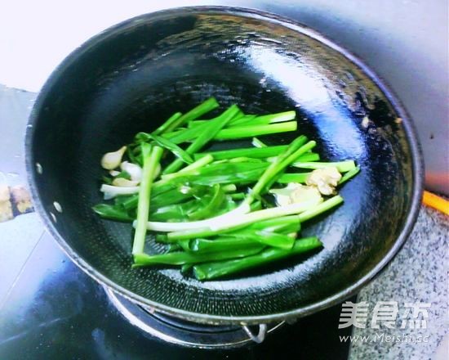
Query: need width of the black wok
Result: 33.2 centimeters
